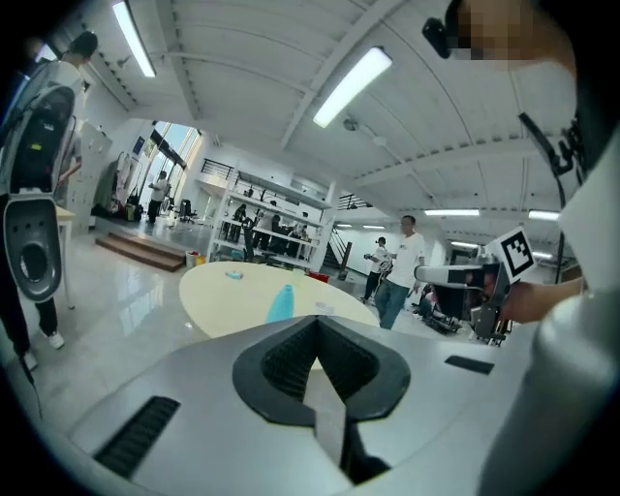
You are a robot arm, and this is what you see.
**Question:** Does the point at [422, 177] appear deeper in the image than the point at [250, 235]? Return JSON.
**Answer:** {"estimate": true}

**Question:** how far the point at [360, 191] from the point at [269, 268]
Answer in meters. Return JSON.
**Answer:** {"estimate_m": 3.29}

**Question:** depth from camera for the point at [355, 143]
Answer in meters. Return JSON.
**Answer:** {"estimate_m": 2.14}

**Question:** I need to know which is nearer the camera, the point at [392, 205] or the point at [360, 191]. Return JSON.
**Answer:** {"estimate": "point at [360, 191]"}

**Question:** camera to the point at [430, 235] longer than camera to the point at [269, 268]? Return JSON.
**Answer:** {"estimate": true}

